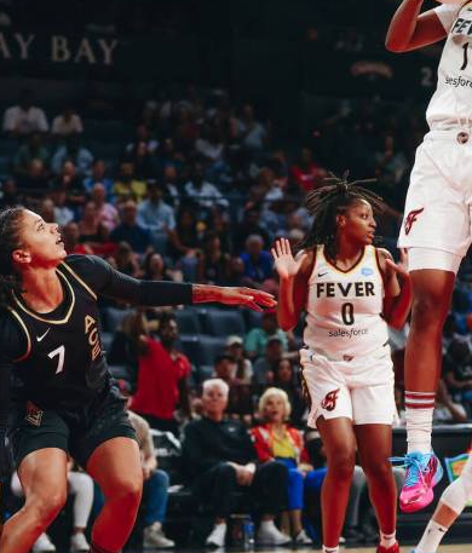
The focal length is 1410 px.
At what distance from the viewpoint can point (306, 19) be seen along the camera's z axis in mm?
22478

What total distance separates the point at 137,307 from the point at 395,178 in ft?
22.5

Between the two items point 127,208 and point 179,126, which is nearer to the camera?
point 127,208

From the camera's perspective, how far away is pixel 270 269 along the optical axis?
1589 cm

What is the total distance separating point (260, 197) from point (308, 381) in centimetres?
969

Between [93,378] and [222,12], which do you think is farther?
[222,12]

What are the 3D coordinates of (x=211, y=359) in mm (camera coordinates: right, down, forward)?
(-256, 862, 14569)

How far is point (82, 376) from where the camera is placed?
5881 millimetres

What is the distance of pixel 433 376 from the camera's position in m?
5.93

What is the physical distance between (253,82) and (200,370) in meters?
8.26

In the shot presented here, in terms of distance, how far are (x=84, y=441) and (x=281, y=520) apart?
627 centimetres

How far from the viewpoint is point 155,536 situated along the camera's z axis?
450 inches

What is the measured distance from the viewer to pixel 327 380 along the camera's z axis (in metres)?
7.75

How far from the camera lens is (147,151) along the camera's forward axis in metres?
17.5

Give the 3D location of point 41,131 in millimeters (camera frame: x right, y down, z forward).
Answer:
(-2445, -1829, 17828)

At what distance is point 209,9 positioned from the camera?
22433mm

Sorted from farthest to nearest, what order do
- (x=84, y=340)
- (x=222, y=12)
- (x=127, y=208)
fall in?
(x=222, y=12) > (x=127, y=208) > (x=84, y=340)

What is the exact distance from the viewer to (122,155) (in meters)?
17.6

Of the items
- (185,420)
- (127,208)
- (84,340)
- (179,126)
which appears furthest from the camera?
(179,126)

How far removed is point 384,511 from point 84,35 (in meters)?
13.3

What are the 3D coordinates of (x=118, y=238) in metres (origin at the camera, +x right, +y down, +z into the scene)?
(-1.28, -0.41, 15.37)

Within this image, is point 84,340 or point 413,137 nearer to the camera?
point 84,340

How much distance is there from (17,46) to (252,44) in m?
3.92
